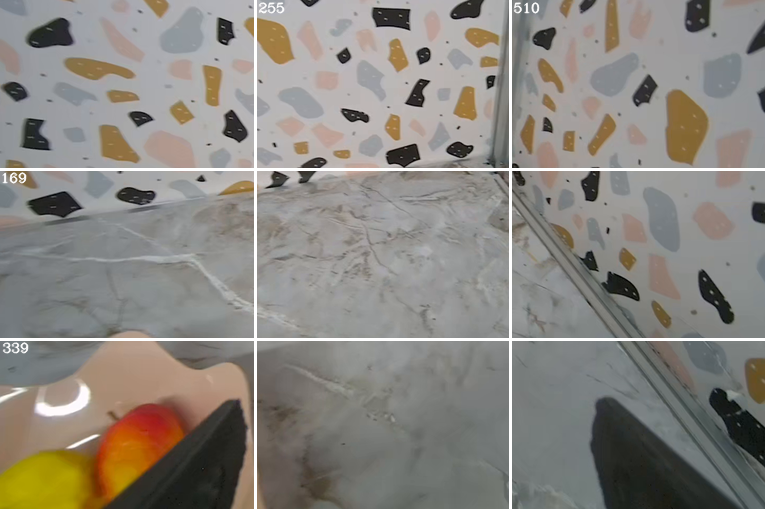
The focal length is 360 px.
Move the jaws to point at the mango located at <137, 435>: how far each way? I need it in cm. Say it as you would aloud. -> left seventeen centimetres, down twelve centimetres
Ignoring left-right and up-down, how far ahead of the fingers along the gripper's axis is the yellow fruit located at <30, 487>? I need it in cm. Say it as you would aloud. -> five centimetres
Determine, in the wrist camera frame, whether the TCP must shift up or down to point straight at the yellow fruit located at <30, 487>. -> down
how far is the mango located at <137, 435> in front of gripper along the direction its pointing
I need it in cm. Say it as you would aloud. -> seven centimetres
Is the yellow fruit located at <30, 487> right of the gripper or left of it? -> left
